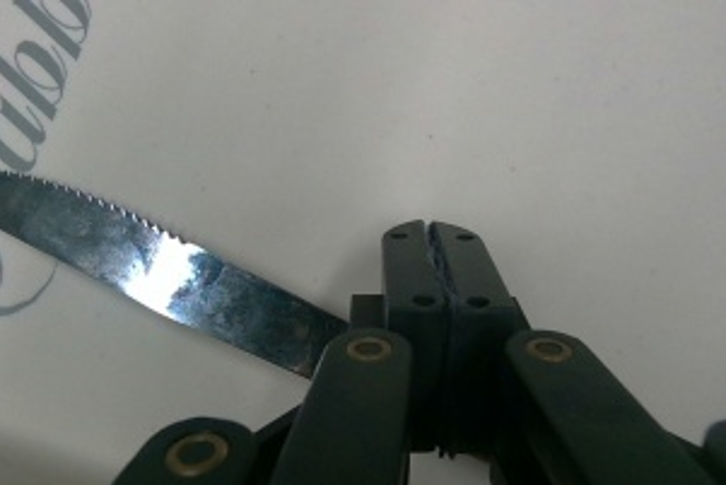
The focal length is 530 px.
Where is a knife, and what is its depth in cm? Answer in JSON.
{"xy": [138, 266], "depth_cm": 10.8}
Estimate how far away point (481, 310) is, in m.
0.079
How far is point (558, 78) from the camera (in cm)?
11.3
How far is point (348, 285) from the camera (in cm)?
11.1
